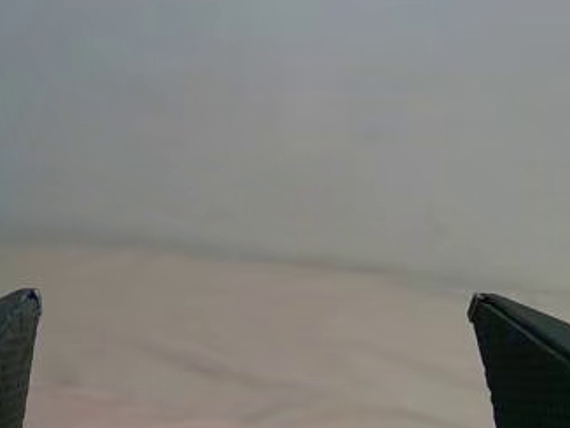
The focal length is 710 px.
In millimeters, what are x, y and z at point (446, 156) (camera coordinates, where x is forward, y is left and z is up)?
(869, -186, 67)

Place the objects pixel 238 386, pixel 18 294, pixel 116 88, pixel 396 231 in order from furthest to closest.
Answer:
1. pixel 396 231
2. pixel 116 88
3. pixel 238 386
4. pixel 18 294

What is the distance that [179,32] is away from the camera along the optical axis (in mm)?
785

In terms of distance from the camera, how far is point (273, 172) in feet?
2.826

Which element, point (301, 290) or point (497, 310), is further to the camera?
point (301, 290)

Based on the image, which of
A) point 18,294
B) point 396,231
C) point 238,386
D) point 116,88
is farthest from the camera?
point 396,231

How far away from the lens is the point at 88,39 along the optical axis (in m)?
0.780

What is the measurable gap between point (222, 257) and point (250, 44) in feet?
0.889

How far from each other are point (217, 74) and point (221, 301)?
0.262 meters

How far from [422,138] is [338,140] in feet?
0.317

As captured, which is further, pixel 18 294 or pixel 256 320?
pixel 256 320

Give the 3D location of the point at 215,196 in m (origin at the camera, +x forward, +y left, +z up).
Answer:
(0.869, 0.086, 0.021)

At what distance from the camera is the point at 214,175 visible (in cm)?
85.7

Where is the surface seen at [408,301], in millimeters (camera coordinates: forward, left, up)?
(885, -145, -106)

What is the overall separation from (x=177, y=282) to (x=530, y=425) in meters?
0.766

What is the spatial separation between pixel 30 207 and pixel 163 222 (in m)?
0.168

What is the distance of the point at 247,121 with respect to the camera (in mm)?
833

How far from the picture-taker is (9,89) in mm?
794

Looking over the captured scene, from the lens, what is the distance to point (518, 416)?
0.099 metres

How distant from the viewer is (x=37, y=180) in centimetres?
84.2

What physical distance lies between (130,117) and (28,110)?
4.74 inches

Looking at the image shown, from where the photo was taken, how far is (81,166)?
83.9cm

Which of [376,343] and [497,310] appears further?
[376,343]
